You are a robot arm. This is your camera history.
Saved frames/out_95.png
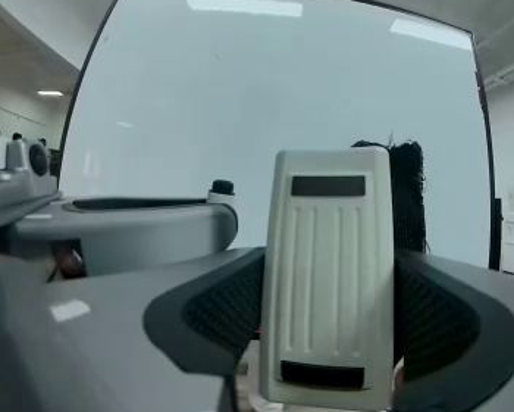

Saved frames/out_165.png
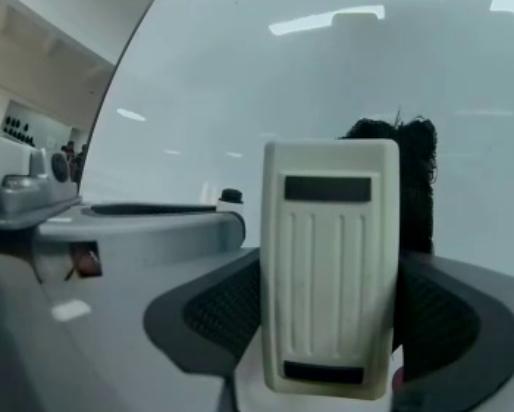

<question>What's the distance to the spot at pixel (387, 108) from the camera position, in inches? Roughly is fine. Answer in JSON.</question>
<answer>{"answer_in": 6}</answer>
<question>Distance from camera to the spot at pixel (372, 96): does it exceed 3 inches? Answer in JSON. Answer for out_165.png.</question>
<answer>{"answer": true}</answer>
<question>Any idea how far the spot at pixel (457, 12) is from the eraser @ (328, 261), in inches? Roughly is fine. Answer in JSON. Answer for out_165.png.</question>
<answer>{"answer_in": 10}</answer>
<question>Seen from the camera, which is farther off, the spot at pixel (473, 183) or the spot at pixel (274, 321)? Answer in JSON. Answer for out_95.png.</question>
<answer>{"answer": "spot at pixel (473, 183)"}</answer>
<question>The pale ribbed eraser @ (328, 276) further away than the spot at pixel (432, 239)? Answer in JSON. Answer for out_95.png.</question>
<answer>{"answer": false}</answer>
